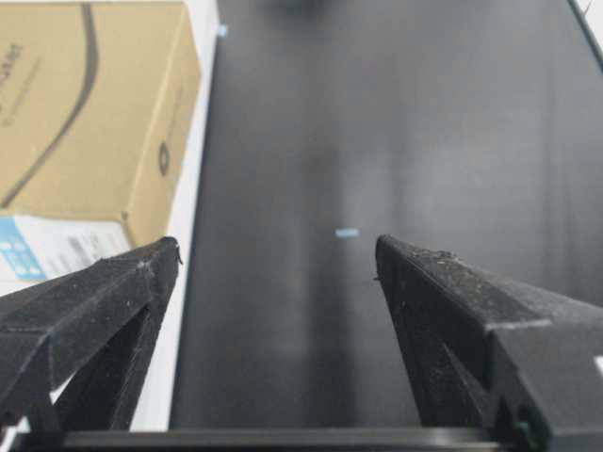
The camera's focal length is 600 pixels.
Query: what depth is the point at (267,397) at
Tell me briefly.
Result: About 47.9 centimeters.
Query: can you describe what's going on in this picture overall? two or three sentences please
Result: two dark gripper fingers reach in from the bottom, held apart with nothing between them. behind them is a mostly empty dark, slightly shiny surface with a small pale mark on it. a tan box with a white and blue label is partly in view at the upper left.
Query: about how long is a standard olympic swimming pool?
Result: a standard olympic swimming pool is 50 meters long.
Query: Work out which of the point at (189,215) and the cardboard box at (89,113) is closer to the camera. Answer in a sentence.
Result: The cardboard box is closer to the camera.
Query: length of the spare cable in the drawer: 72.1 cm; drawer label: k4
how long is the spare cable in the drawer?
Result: 72.1 cm
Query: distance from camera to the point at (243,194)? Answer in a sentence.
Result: The camera is 58.9 centimeters from the point at (243,194).
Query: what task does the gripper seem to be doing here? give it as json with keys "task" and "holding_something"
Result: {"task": "unclear, the gripper is open over a mostly bare surface", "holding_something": false}
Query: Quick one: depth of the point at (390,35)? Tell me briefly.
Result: About 68.9 centimeters.
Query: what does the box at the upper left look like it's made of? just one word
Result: cardboard
